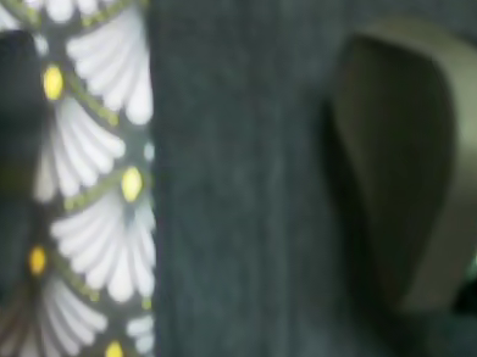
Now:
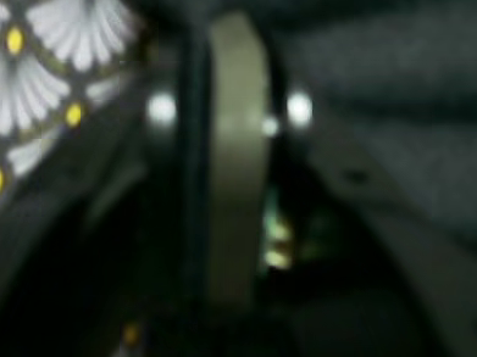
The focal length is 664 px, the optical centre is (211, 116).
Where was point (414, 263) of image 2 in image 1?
on the gripper
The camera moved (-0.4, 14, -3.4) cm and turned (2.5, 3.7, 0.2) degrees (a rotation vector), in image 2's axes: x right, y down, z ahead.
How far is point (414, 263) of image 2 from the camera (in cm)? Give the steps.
Match in image 1: it moves with the camera, so can't triangulate
Estimated depth ≈ 7.1 cm
